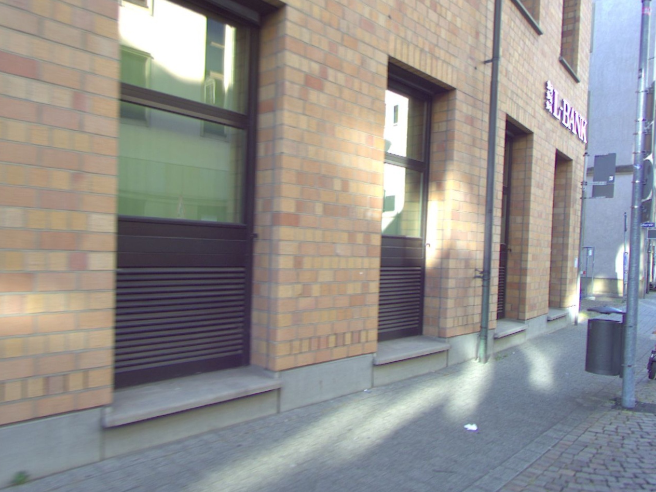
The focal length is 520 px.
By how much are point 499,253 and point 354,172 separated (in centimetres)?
347

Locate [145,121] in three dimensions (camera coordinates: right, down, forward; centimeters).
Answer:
(-150, -98, 417)

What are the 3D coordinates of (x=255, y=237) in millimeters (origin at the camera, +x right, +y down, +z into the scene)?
(-672, -71, 4721)

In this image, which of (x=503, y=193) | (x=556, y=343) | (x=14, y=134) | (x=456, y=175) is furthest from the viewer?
(x=556, y=343)

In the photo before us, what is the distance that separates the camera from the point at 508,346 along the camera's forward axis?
26.9ft

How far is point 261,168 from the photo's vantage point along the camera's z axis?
474 cm

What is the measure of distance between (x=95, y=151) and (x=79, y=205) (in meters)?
0.35

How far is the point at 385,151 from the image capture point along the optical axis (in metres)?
6.23

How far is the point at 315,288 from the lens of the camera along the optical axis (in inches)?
194

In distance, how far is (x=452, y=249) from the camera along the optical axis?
268 inches

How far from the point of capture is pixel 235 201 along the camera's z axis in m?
4.93

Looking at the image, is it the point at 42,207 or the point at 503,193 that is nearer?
the point at 42,207

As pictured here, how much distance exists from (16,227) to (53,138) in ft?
1.87

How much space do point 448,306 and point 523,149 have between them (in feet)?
12.6

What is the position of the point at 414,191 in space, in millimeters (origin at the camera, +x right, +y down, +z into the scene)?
(1185, -712, 7144)

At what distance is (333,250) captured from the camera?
5075mm

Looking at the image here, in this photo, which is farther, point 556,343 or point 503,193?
point 556,343

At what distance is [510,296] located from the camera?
929 centimetres

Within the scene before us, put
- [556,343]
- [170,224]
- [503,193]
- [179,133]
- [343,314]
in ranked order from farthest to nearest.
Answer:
[556,343]
[503,193]
[343,314]
[179,133]
[170,224]

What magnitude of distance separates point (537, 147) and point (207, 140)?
21.5 ft

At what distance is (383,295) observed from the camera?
6277 millimetres

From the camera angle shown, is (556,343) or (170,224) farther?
(556,343)

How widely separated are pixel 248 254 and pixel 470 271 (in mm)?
3654
